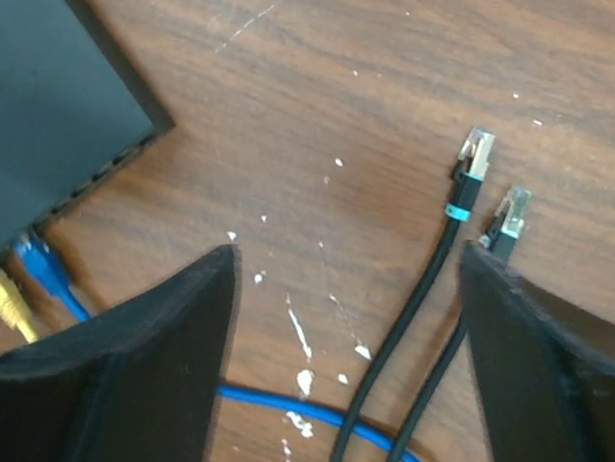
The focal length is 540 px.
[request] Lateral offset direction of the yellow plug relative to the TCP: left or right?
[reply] Left.
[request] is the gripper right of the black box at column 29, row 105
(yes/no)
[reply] Yes.
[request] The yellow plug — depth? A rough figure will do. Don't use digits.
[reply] Twenty-eight centimetres.
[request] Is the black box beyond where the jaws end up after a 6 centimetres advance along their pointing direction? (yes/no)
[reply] Yes.
